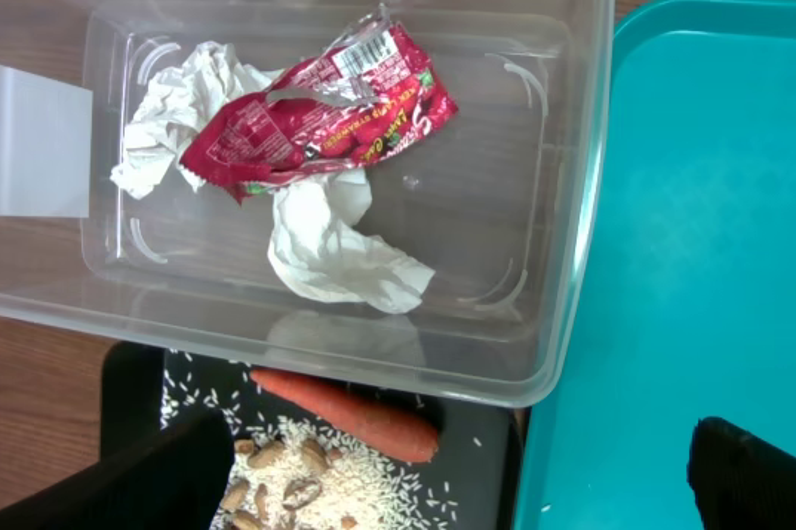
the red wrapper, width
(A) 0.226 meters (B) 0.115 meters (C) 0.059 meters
(C)
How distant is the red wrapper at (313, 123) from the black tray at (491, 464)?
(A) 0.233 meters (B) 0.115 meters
(A)
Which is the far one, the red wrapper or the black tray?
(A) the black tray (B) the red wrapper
(A)
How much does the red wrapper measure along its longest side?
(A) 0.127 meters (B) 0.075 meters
(A)
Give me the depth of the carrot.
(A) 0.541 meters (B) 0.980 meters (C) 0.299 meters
(C)
